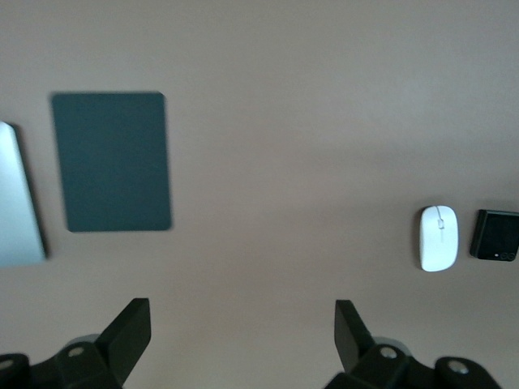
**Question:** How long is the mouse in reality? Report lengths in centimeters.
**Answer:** 10.7 cm

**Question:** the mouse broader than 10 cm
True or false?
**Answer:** false

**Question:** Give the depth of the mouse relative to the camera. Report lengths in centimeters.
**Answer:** 49.3 cm

